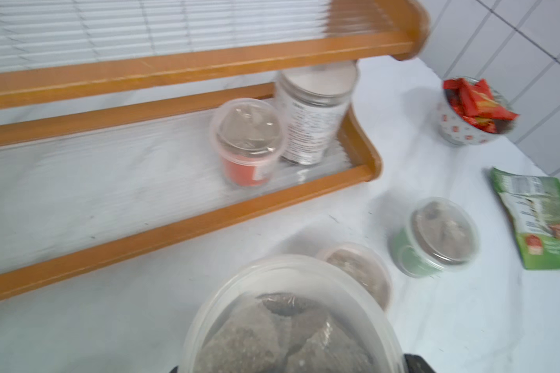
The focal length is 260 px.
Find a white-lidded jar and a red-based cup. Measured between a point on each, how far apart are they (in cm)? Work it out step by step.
White-lidded jar: at (315, 111), depth: about 25.9 cm
Red-based cup: at (247, 140), depth: about 25.8 cm
Offset in the image plane: about 7.2 cm
Depth offset = 25.9 - 25.8 = 0.1 cm
Distance = sqrt(offset in the image plane^2 + depth offset^2) = sqrt(7.2^2 + 0.1^2) = 7.2 cm
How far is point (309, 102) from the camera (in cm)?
25.3
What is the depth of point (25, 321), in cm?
22.8
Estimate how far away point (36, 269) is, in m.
0.238
